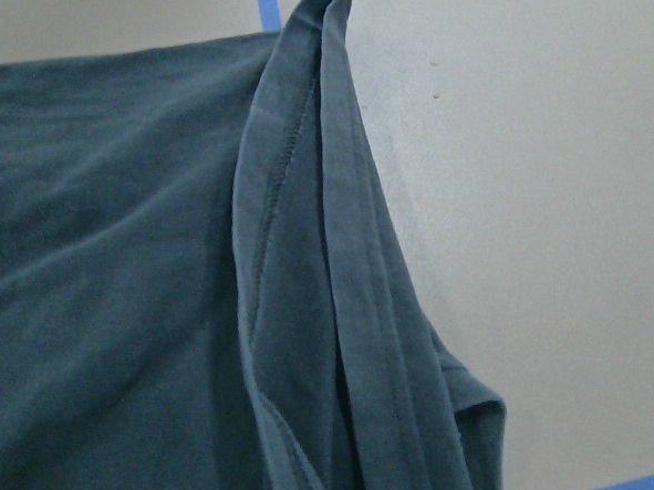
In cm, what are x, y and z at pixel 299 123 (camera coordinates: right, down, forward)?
(-1.1, -5.1, 21.3)

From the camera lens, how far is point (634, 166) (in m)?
0.245

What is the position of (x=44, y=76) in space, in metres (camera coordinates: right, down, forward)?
(-0.125, -0.074, 0.227)

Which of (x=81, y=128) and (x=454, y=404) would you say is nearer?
(x=454, y=404)

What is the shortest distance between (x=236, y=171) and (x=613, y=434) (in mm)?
176

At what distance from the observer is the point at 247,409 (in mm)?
179

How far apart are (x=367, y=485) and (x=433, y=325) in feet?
0.219

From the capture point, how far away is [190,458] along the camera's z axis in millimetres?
171

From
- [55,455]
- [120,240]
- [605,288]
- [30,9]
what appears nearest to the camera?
[55,455]

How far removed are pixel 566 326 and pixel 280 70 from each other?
6.38 inches

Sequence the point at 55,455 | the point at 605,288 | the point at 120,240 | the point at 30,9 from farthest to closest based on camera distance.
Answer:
the point at 30,9
the point at 605,288
the point at 120,240
the point at 55,455

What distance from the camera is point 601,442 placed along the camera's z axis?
192 mm

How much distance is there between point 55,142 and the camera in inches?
8.47

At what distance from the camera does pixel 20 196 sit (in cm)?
19.5

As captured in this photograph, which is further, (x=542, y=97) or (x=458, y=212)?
(x=542, y=97)

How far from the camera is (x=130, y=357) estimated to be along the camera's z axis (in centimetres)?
17.8

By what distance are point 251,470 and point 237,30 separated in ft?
0.663

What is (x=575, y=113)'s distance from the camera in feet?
0.837

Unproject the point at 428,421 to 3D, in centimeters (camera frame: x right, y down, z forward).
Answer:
(3.4, 6.0, 17.2)

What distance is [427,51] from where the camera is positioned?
0.262 m

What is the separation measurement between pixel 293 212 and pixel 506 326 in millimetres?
98

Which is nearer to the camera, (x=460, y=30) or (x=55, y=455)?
(x=55, y=455)

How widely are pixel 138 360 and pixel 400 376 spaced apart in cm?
9.0
